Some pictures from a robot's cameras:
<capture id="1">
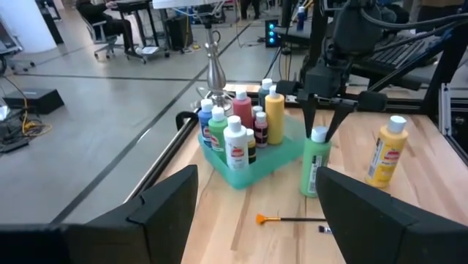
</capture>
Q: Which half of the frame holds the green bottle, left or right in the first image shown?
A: right
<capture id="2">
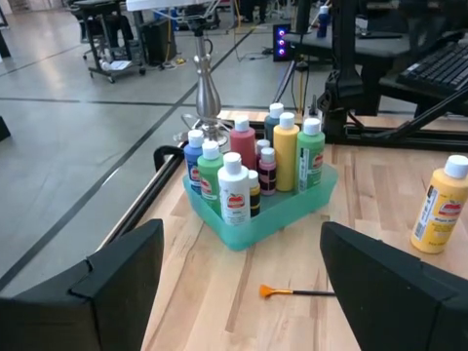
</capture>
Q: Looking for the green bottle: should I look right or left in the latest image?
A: right
